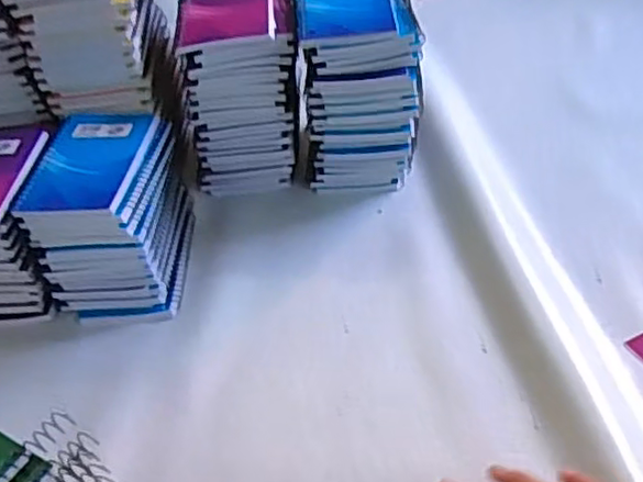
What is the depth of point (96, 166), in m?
0.561
